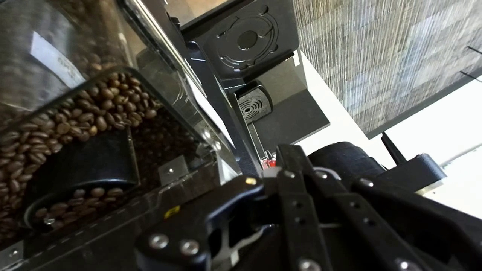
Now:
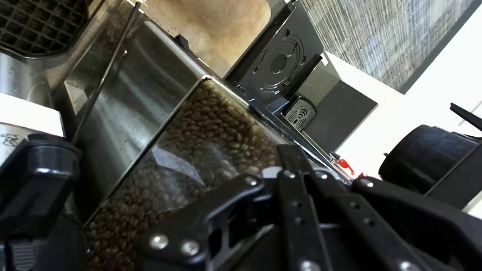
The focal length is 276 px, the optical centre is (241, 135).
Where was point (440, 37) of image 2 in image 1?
[418, 101]
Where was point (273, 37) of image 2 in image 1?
[249, 5]
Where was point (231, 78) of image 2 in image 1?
[189, 31]
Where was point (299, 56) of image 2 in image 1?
[271, 42]
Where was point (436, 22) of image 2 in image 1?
[420, 85]
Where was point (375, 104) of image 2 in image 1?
[328, 122]
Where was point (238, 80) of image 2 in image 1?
[196, 36]
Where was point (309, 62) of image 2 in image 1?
[280, 54]
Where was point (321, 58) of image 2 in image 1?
[292, 54]
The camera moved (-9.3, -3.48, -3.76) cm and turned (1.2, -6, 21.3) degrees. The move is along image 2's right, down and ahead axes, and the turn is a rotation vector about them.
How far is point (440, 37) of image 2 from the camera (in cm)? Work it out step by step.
Match in image 1: (418, 101)
Lens distortion: small
With the camera's turn undone = (418, 101) rotated by (-1.2, 6, -21.3) degrees = (434, 33)
Parallax in x = 434 - 440 = -6 px, too small to triangulate
Depth ≈ 329.1 cm
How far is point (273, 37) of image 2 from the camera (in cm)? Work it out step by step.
Match in image 1: (249, 5)
Lens distortion: small
With the camera's turn undone = (249, 5) rotated by (-1.2, 6, -21.3) degrees = (231, 13)
Parallax in x = 231 - 273 = -42 px
Pixels from centre = 231 - 241 = -10 px
Depth = (focal length × move right - pixels from centre × move ahead) / parallax = (276 × (-9.3) - (-10) × (-3.76)) / (-42) = (-2566.8 - 37.6) / (-42) = -2604.4 / (-42) = 62.0 cm
